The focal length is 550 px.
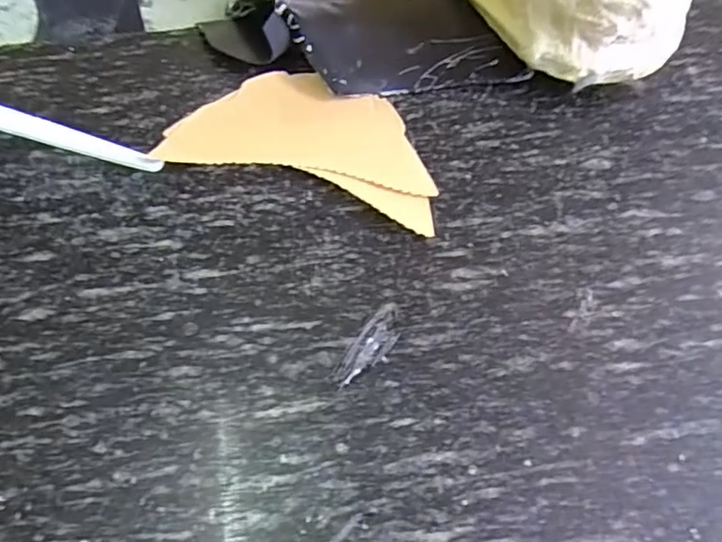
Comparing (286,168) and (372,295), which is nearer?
(372,295)

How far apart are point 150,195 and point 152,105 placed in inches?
2.09

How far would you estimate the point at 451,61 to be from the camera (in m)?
0.28

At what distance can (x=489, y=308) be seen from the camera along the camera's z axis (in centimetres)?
23.4

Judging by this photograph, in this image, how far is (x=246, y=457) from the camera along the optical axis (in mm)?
206

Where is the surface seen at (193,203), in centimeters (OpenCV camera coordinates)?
(-7.7, -3.1, 25.0)

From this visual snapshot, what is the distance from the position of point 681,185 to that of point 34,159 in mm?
302

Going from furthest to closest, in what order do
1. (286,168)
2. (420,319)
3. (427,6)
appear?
(427,6)
(286,168)
(420,319)

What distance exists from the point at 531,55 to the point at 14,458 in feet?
0.93

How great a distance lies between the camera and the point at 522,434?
0.702ft

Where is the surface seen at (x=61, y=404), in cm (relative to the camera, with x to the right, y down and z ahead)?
(-11.9, 5.3, 21.1)

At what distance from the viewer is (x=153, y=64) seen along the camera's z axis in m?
0.28

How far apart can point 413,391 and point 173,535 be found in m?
0.10

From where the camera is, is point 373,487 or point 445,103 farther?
point 445,103

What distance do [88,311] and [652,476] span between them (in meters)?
0.23

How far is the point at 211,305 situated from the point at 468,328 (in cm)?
10.7

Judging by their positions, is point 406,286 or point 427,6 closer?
point 406,286

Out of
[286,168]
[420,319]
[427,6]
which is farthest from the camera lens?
[427,6]

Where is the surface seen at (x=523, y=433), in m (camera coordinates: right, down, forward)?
(0.061, 0.061, 0.214)

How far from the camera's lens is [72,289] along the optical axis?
0.23 meters

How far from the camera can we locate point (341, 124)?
26.7 cm

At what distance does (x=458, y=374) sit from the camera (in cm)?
22.2

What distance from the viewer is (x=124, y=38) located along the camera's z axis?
0.29 meters
